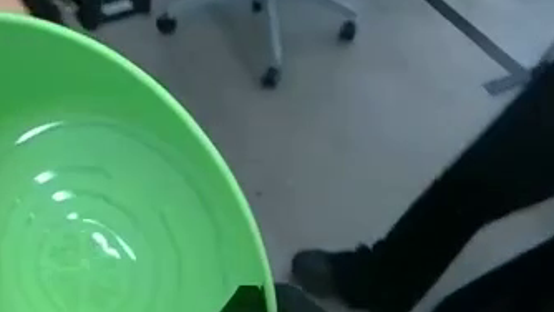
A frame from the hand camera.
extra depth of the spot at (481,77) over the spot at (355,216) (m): 0.50
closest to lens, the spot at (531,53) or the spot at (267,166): spot at (267,166)
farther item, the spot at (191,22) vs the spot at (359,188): spot at (191,22)
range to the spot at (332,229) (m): 1.43
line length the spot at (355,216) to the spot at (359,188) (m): 0.10
